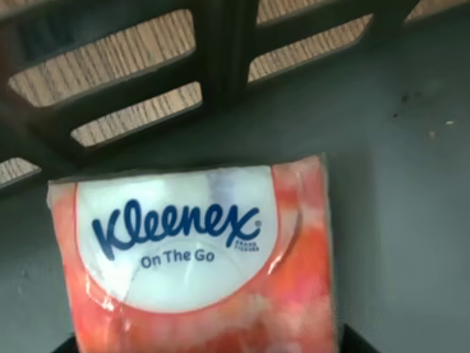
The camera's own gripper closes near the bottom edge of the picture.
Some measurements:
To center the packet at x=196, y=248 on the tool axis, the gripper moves 0.00m to the left and 0.03m up.
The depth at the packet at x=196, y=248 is 0.07m.
